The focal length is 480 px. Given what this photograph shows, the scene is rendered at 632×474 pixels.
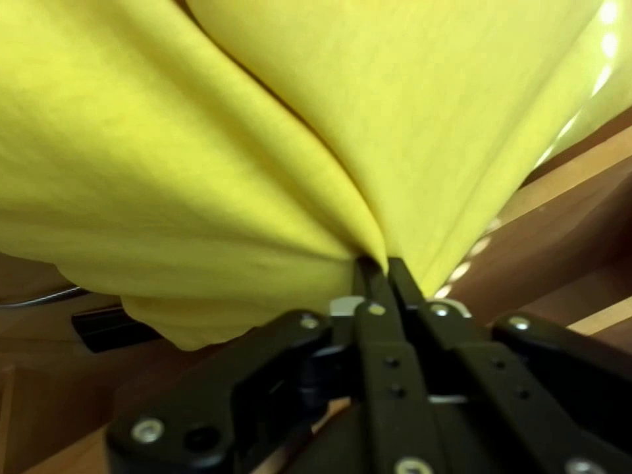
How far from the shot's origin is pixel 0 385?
561mm

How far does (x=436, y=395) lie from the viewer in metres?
0.112

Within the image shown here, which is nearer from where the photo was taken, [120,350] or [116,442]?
[116,442]

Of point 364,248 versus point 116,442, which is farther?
point 364,248

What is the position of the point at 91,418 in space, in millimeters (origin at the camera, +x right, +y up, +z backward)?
(-279, -225, -583)

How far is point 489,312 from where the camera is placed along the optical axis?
413mm

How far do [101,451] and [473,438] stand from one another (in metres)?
0.063

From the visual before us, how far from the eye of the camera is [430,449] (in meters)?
0.073

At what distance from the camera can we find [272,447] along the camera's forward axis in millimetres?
108

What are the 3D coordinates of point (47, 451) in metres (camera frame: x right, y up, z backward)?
(-0.294, -0.236, -0.513)

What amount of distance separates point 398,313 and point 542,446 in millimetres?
60

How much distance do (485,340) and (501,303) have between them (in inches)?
12.41

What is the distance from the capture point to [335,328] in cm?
12.8

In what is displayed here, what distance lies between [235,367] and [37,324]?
0.502m

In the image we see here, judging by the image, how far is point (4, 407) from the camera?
514 mm

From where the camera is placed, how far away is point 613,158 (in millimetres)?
303

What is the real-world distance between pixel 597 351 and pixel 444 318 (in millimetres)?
34

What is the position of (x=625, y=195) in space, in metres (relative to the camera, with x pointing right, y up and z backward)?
(0.203, 0.028, -0.330)

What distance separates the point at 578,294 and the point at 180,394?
0.398 metres

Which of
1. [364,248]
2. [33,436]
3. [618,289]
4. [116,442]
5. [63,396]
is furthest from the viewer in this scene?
[63,396]

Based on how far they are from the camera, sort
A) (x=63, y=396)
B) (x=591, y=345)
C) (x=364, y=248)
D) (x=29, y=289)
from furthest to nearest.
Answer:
(x=63, y=396), (x=29, y=289), (x=364, y=248), (x=591, y=345)

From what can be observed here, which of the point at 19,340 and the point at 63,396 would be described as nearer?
the point at 19,340

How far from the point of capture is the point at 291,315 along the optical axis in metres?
0.121
